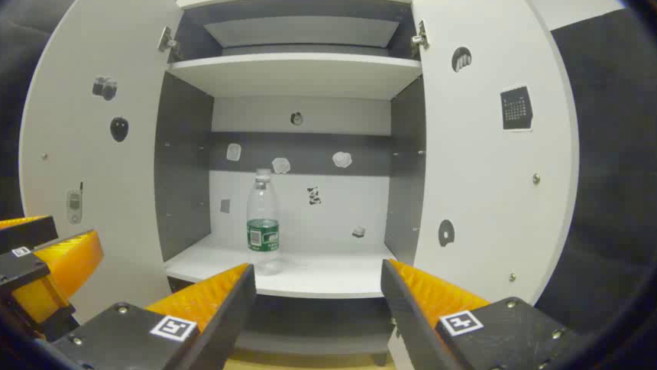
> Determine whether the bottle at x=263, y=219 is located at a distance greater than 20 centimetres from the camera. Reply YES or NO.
YES
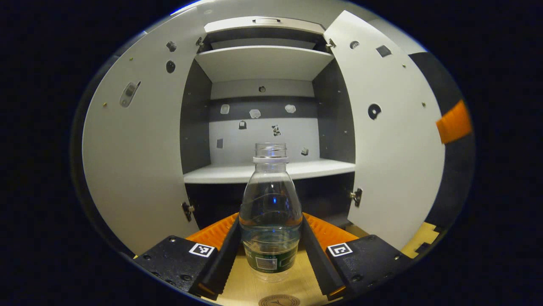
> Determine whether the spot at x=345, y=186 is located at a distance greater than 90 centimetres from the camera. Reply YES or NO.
NO
